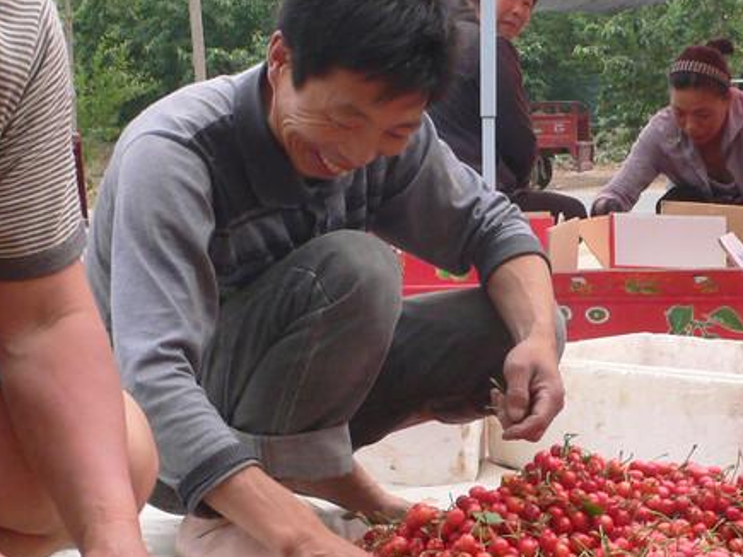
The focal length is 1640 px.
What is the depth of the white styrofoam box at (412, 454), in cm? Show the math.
Opposite edges: (356, 456), (483, 453)
Real size: about 28.3 cm
Apparent size = sqrt((483 - 356)^2 + (456 - 453)^2) = 127 px
Depth = focal length * real size / apparent size = 1640 * 28.3 / 127 = 365.4 cm
